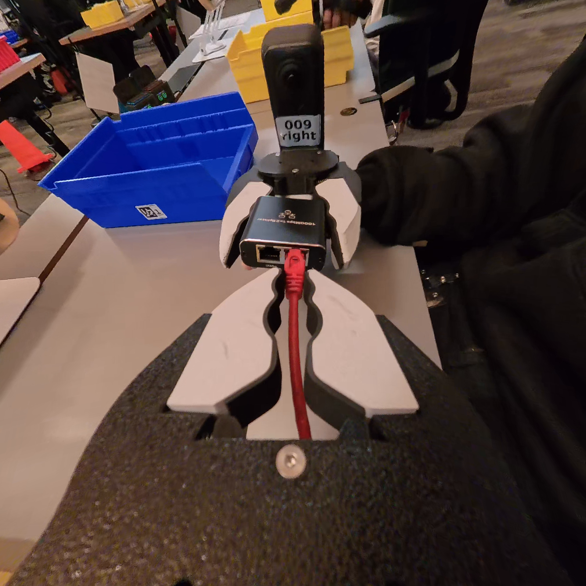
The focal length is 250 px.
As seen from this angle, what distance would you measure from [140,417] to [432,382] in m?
0.077

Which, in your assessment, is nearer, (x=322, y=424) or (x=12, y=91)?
(x=322, y=424)

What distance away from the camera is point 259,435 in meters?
0.230

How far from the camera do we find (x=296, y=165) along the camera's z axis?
21.9 centimetres

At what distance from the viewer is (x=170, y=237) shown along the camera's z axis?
0.412m

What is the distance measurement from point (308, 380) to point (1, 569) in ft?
1.189

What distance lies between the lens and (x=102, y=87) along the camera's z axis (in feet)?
8.244

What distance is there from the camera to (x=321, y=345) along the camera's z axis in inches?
3.17

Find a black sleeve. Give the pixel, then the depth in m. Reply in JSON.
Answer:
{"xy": [444, 196], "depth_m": 0.282}

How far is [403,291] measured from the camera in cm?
27.9

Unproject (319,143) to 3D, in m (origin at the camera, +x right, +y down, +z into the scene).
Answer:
(0.026, -0.145, 0.237)

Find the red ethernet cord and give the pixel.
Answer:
[296,349]

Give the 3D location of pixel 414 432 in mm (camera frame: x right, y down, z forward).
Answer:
(29, 33, 58)

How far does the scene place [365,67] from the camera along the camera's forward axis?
632 millimetres

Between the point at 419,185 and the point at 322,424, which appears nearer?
the point at 322,424

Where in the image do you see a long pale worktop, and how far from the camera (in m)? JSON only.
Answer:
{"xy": [133, 317], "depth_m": 0.335}

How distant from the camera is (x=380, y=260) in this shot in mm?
307

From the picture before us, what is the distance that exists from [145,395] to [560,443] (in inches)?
11.37

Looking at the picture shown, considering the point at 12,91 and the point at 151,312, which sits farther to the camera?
the point at 12,91

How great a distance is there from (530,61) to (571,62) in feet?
9.163

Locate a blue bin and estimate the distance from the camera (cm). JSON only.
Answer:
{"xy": [152, 177], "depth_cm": 33.9}
